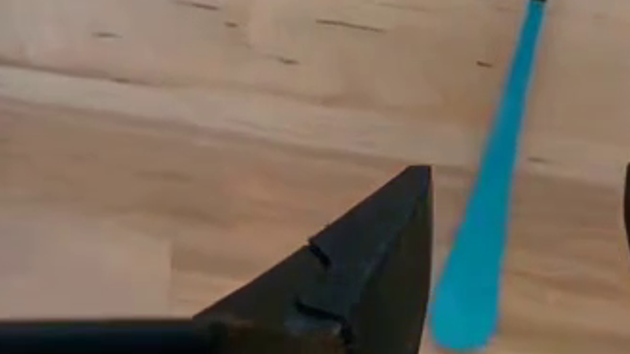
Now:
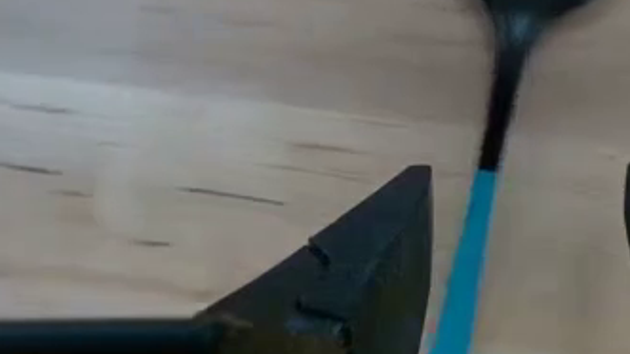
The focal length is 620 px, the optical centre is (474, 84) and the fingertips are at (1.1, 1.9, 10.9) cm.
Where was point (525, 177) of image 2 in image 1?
[562, 13]
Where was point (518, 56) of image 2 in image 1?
out of view
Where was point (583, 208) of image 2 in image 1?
[603, 35]
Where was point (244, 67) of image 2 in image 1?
out of view
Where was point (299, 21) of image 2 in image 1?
out of view
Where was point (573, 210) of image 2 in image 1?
[595, 36]
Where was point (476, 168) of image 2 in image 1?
[528, 1]
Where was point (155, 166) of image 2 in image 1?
[292, 3]
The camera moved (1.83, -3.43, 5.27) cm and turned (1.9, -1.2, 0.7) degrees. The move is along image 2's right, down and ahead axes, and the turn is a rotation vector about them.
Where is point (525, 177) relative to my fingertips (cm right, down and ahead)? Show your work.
In image 1: (562, 13)
Lens distortion: small
Without the rotation = (562, 13) rotated by (-1.9, 1.2, -0.7) degrees = (574, 32)
Shift in y = 32 - 177 = -145 px
Pixels from centre = 32 - 84 = -52 px
Depth = (focal length * move down - pixels from centre * move ahead) / shift = (620 * (-3.43) - (-52) * 5.27) / (-145) = (-2126.6 - (-274.04)) / (-145) = -1852.56 / (-145) = 12.8 cm
Right of the camera = (x - centre x) * depth / focal length = (525 - 474) * 12.8 / 620 = 1.1 cm
Down from the camera = (y - centre y) * depth / focal length = (177 - 84) * 12.8 / 620 = 1.9 cm
From the fingertips = (right, down, depth) - fingertips = (1.1, 1.9, 12.8) - (1.1, 1.9, 10.9) = (0.0, 0.0, 1.9) cm
Is that point where the fingertips would close? no
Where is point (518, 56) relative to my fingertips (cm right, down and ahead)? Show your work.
In image 1: out of view, so can't triangulate
Estimated depth ~ 12.1 cm
Right of the camera = (x - centre x) * depth / focal length = (518 - 474) * 12.1 / 620 = 0.9 cm
Down from the camera = (y - centre y) * depth / focal length = (56 - 84) * 12.1 / 620 = -0.5 cm
From the fingertips = (right, down, depth) - fingertips = (0.9, -0.5, 12.1) - (1.1, 1.9, 10.9) = (-0.2, -2.4, 1.2) cm
Is that point where the fingertips would close? no
